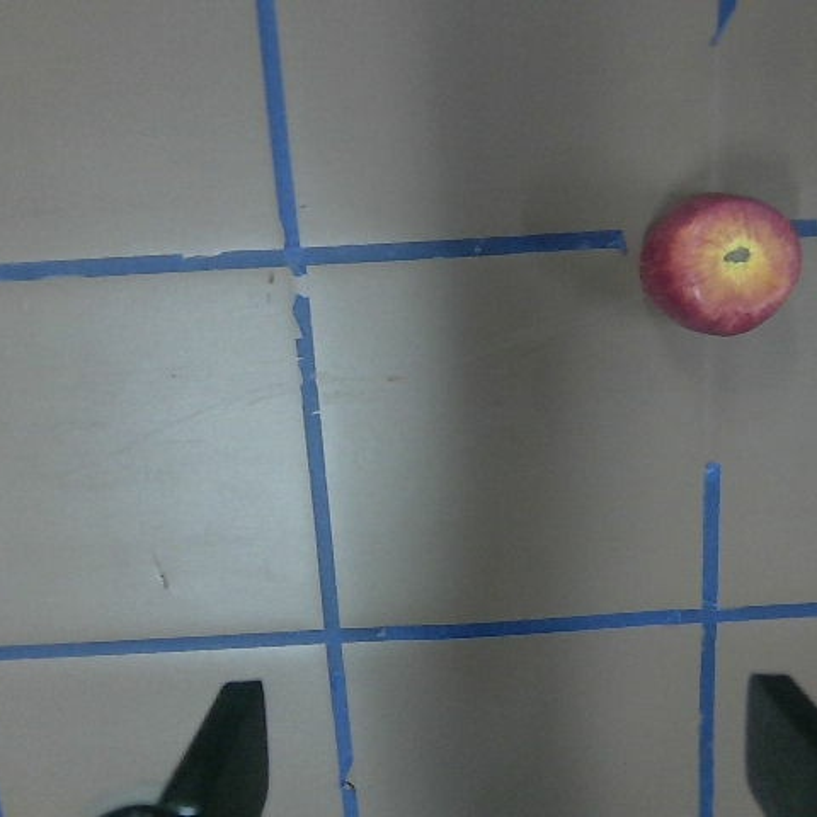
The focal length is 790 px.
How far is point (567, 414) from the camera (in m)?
0.470
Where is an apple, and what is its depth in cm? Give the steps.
Location: (720, 256)
Endpoints: (643, 251), (797, 277)
Size in pixels = √((797 − 643)² + (277 − 251)²) = 156 px
Actual size ≈ 7.6 cm
Distance from the camera = focal length × actual size ÷ size in pixels = 790 × 7.6 ÷ 156 = 38.5 cm
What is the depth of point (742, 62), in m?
0.424
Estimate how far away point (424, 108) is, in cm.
42.7
